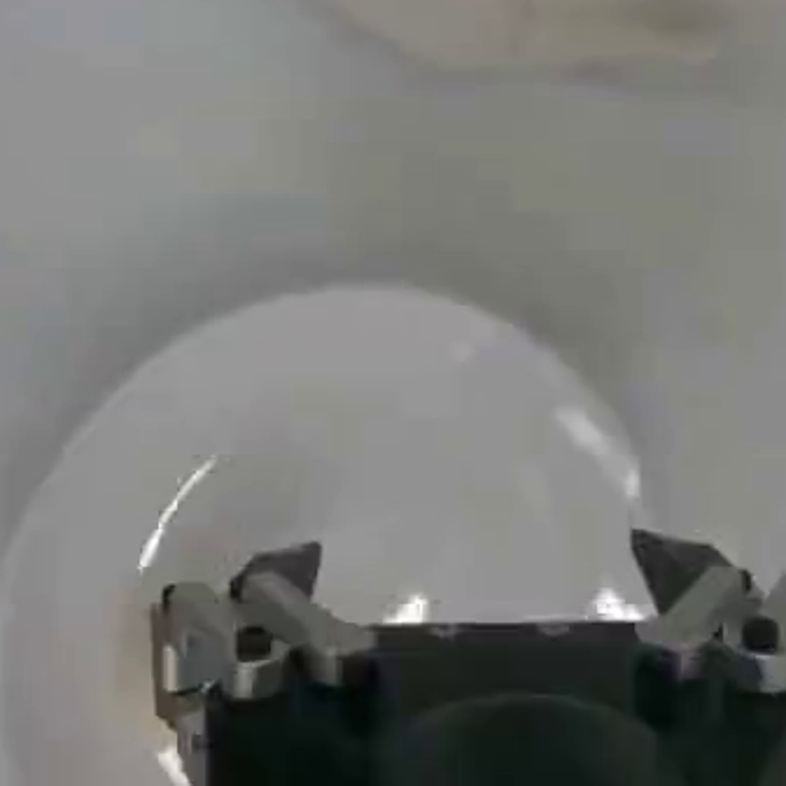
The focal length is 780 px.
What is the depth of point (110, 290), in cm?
33.1
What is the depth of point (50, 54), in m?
0.328
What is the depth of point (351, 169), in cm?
36.8
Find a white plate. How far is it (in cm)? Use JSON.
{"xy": [358, 418], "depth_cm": 36.3}
